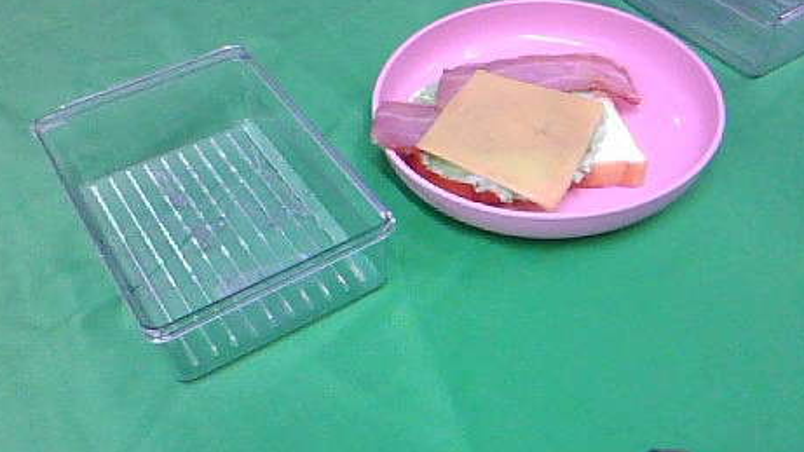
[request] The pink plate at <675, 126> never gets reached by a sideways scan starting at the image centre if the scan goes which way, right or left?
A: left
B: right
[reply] A
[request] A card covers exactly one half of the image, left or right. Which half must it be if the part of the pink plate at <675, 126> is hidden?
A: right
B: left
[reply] A
